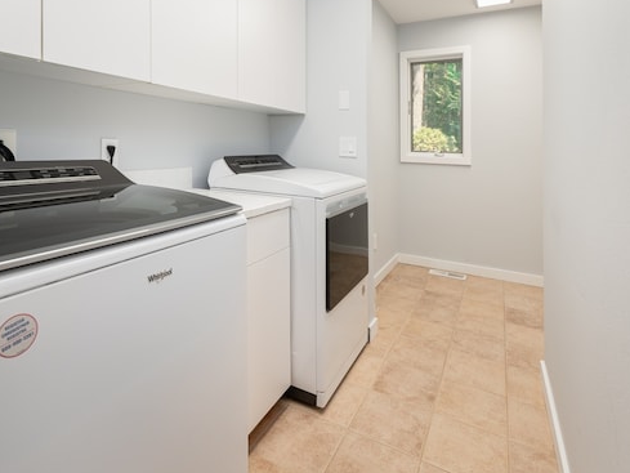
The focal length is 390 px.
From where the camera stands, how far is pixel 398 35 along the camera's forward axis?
3.85m

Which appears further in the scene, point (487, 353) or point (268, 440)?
point (487, 353)

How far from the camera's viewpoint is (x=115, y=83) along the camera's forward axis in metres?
1.32

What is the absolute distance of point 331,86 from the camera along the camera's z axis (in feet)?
7.72

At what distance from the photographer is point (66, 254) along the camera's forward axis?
67cm

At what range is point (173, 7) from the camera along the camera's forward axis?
1.35 m

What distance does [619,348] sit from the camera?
0.85 m

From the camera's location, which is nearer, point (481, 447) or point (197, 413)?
point (197, 413)

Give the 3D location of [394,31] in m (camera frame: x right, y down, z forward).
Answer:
(0.77, -1.99, 3.78)

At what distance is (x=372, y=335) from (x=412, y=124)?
7.99 ft

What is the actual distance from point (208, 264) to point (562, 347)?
1.38m

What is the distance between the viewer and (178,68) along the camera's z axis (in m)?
1.41

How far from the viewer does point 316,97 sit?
7.88ft

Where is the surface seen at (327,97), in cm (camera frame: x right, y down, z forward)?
(7, -85, 237)

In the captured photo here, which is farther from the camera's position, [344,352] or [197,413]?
[344,352]

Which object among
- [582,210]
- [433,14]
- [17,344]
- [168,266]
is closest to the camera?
[17,344]

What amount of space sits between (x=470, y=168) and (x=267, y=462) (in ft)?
10.4

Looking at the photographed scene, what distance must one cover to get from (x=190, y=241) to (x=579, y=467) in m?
1.34

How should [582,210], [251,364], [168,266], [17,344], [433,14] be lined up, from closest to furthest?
[17,344] < [168,266] < [582,210] < [251,364] < [433,14]

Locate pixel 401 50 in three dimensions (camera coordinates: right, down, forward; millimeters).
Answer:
(847, -1839, 3860)

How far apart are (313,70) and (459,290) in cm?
223

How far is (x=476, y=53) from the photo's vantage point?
3.57 meters

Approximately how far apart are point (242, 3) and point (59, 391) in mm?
1743
